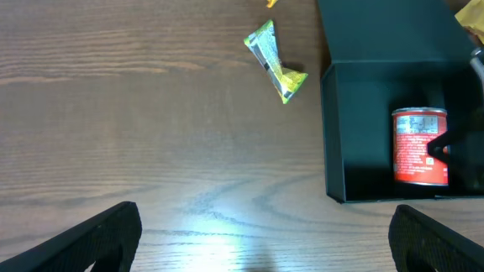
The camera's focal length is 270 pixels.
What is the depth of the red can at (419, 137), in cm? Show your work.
True size ~ 10.1 cm
Endpoints: (419, 107), (420, 184)
Apparent size = sqrt((420 - 419)**2 + (184 - 107)**2) = 77 px
Depth = focal length * true size / apparent size = 270 * 10.1 / 77 = 35.4 cm
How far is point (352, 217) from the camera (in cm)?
41.0
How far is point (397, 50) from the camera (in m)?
0.36
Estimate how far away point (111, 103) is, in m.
0.43
